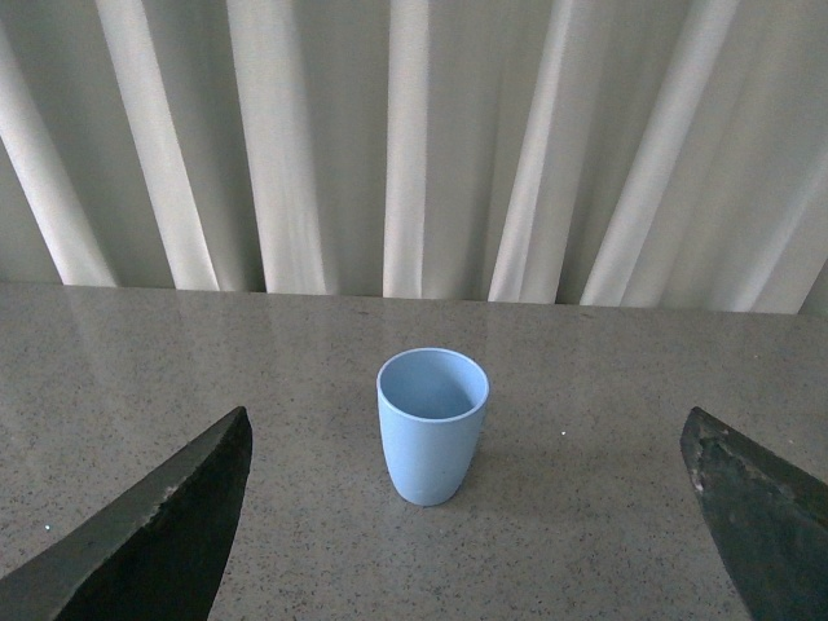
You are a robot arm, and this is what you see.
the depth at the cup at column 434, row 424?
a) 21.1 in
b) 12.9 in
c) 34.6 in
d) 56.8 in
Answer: b
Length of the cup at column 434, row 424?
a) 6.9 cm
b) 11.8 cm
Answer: b
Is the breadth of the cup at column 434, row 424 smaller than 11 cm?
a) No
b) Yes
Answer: b
